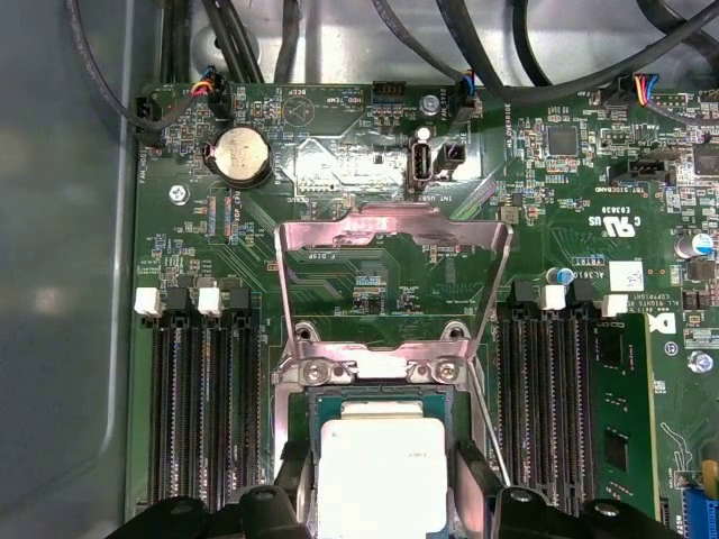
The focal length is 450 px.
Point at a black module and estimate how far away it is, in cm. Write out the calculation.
Location: (563, 143)
Edge pixels: (547, 140), (578, 140)
Size in the image = 578 − 547 = 31 px
Physical size ≈ 1.2 cm
Distance = focal length × physical size ÷ size in the image = 450 × 1.2 ÷ 31 = 17.4 cm
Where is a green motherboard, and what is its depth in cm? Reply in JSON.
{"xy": [598, 182], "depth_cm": 17.1}
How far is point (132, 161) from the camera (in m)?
0.16
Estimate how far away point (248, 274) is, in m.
0.16
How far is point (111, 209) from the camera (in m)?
0.15
